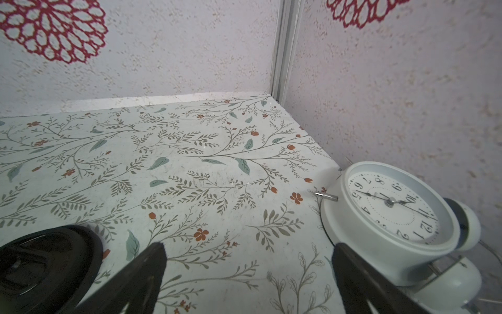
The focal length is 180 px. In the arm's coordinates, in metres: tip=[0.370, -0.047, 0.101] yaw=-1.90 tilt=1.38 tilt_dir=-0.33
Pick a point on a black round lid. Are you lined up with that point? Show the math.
Black round lid: pixel (51, 261)
Where the gripper would land if it went straight down: (246, 308)
Offset right in the picture ≈ -0.176 m
Offset up in the picture ≈ 0.024 m
Picture right, in the arm's axes = (cos(yaw), sin(yaw)) = (cos(-1.90), sin(-1.90)) = (-0.323, -0.946)
Picture up, in the arm's axes = (-sin(yaw), cos(yaw)) = (0.946, -0.323)
Move = offset right · picture right + offset up · picture up = -0.176 · (-0.323, -0.946) + 0.024 · (0.946, -0.323) = (0.080, 0.159) m
Target = tip + move = (0.370, -0.047) + (0.080, 0.159) = (0.450, 0.112) m
Distance to move = √(0.080² + 0.159²) = 0.178 m
Lined up (within 0.02 m)? 0.178 ≥ 0.02, so no
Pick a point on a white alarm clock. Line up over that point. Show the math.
White alarm clock: pixel (389, 216)
Where the gripper would land if it went straight down: (246, 308)
Offset right in the picture ≈ 0.140 m
Offset up in the picture ≈ 0.060 m
Picture right, in the arm's axes = (cos(yaw), sin(yaw)) = (cos(-1.90), sin(-1.90)) = (-0.323, -0.946)
Picture up, in the arm's axes = (-sin(yaw), cos(yaw)) = (0.946, -0.323)
Move = offset right · picture right + offset up · picture up = 0.140 · (-0.323, -0.946) + 0.060 · (0.946, -0.323) = (0.012, -0.152) m
Target = tip + move = (0.370, -0.047) + (0.012, -0.152) = (0.382, -0.199) m
Distance to move = √(0.012² + (-0.152)²) = 0.152 m
Lined up before the move (within 0.02 m)? 0.152 ≥ 0.02, so no
